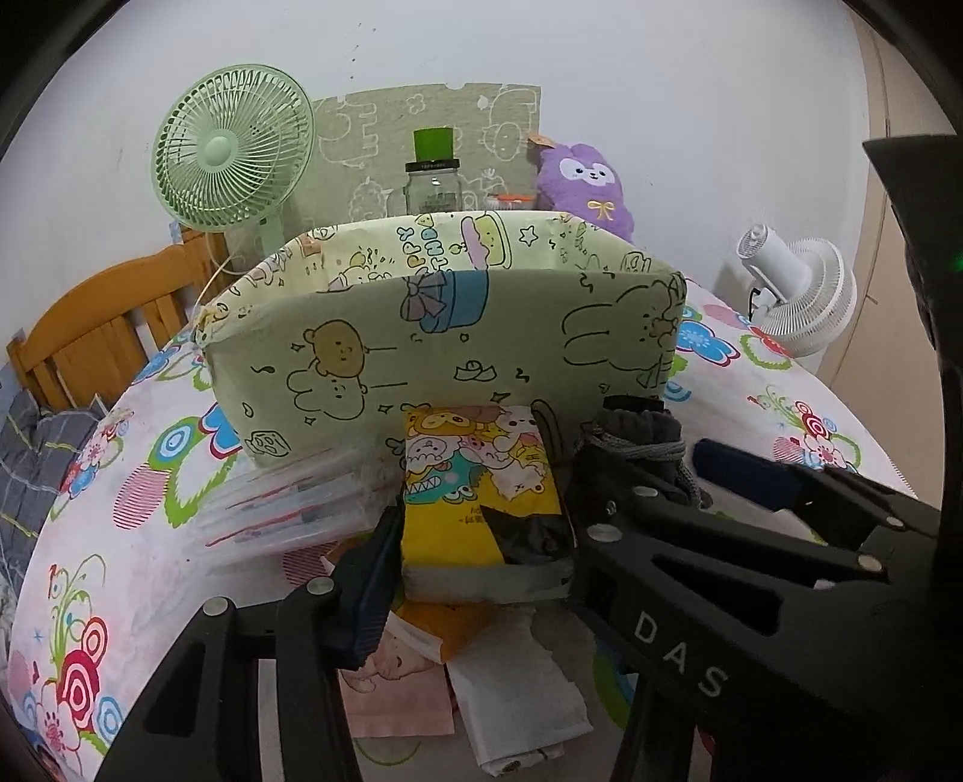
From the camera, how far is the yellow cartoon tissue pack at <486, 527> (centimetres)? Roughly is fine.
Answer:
10 cm.
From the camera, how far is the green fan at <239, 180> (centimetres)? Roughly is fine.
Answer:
27 cm.
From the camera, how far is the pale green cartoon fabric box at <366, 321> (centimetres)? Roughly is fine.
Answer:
11 cm.
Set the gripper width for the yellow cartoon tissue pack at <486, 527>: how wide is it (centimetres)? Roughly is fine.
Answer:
4 cm.
